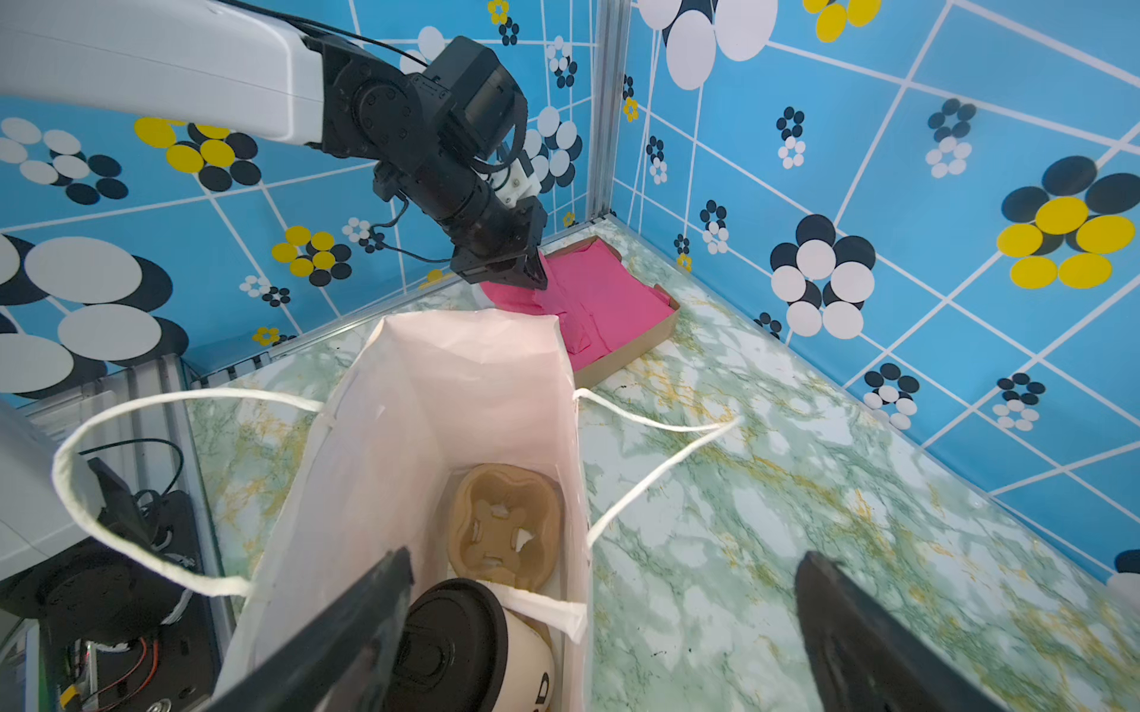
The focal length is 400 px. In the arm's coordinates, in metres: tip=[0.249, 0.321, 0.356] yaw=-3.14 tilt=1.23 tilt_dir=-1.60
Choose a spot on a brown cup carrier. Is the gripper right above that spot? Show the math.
Brown cup carrier: at (502, 524)
Going straight down, the gripper lands at: (573, 647)
Gap right in the picture ≈ -0.065 m
Gap up in the picture ≈ 0.132 m
Picture right, in the arm's axes = (cos(yaw), sin(yaw)) = (cos(-3.14), sin(-3.14)) = (-1.000, -0.002)
Picture up, in the arm's axes = (-sin(yaw), cos(yaw)) = (0.002, -1.000)
Move = gap right · picture right + gap up · picture up = -0.065 · (-1.000, -0.002) + 0.132 · (0.002, -1.000) = (0.065, -0.132) m
Goal = tip + move = (0.249, 0.321) + (0.065, -0.132) = (0.314, 0.189) m
Length of the move = √(0.065² + (-0.132)²) = 0.147 m
Lined up (within 0.02 m)? 0.147 ≥ 0.02, so no
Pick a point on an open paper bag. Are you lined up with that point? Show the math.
Open paper bag: at (444, 381)
Going straight down, the gripper lands at: (573, 647)
Gap right in the picture ≈ -0.101 m
Gap up in the picture ≈ 0.160 m
Picture right, in the arm's axes = (cos(yaw), sin(yaw)) = (cos(-3.14), sin(-3.14)) = (-1.000, -0.002)
Picture up, in the arm's axes = (-sin(yaw), cos(yaw)) = (0.002, -1.000)
Move = gap right · picture right + gap up · picture up = -0.101 · (-1.000, -0.002) + 0.160 · (0.002, -1.000) = (0.101, -0.160) m
Goal = tip + move = (0.249, 0.321) + (0.101, -0.160) = (0.350, 0.161) m
Length of the move = √(0.101² + (-0.160)²) = 0.189 m
Lined up (within 0.02 m)? 0.189 ≥ 0.02, so no
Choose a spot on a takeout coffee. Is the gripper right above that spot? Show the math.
Takeout coffee: at (493, 653)
Going straight down, the gripper lands at: (573, 647)
Gap right in the picture ≈ -0.044 m
Gap up in the picture ≈ 0.013 m
Picture right, in the arm's axes = (cos(yaw), sin(yaw)) = (cos(-3.14), sin(-3.14)) = (-1.000, -0.002)
Picture up, in the arm's axes = (-sin(yaw), cos(yaw)) = (0.002, -1.000)
Move = gap right · picture right + gap up · picture up = -0.044 · (-1.000, -0.002) + 0.013 · (0.002, -1.000) = (0.044, -0.013) m
Goal = tip + move = (0.249, 0.321) + (0.044, -0.013) = (0.293, 0.308) m
Length of the move = √(0.044² + (-0.013)²) = 0.046 m
Lined up (within 0.02 m)? 0.046 ≥ 0.02, so no
